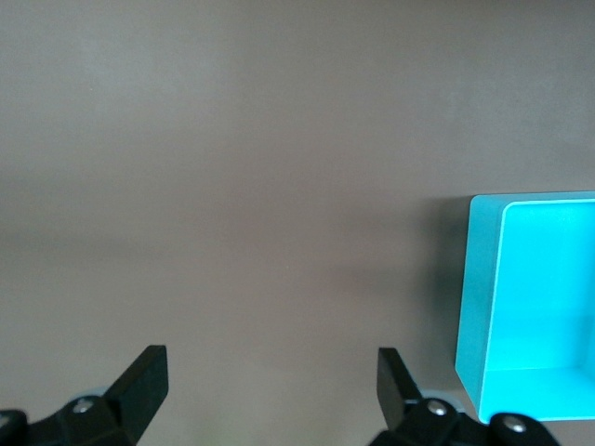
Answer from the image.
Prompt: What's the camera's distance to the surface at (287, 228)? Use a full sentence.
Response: Looking through the camera, the surface at (287, 228) is about 0.532 meters away.

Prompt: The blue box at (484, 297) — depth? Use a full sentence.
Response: From the viewpoint of this photo, the blue box at (484, 297) is 0.482 meters away.

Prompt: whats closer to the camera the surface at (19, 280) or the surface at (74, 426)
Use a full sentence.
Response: The nearer to the camera, of the surface at (19, 280) and the surface at (74, 426), is the surface at (74, 426).

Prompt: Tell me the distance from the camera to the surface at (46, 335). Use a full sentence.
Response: The estimated depth of the surface at (46, 335) from the camera is 0.568 meters.

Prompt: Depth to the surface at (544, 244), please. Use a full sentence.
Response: The camera is separated from the surface at (544, 244) by 0.546 meters.

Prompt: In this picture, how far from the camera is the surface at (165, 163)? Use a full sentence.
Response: The surface at (165, 163) is at a depth of 0.503 meters.

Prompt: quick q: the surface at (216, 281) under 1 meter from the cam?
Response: yes

